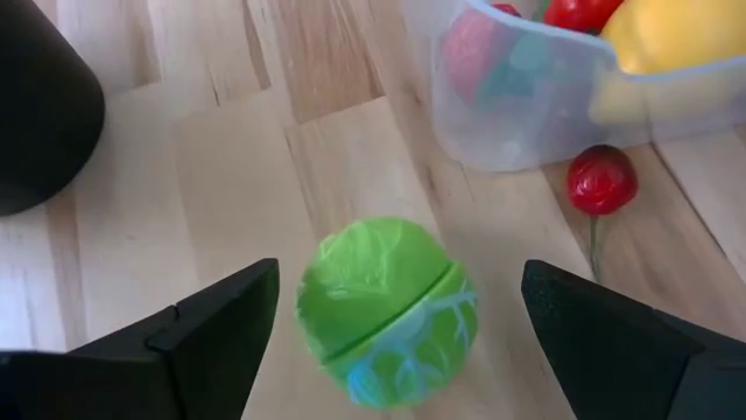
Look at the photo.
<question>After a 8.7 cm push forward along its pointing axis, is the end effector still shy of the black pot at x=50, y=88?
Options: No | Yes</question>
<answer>No</answer>
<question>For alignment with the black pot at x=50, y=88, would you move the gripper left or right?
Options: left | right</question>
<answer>left</answer>
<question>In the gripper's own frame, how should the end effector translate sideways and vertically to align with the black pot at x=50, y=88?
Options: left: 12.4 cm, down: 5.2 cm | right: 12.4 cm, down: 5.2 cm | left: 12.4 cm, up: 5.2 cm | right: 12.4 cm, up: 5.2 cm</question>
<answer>left: 12.4 cm, up: 5.2 cm</answer>
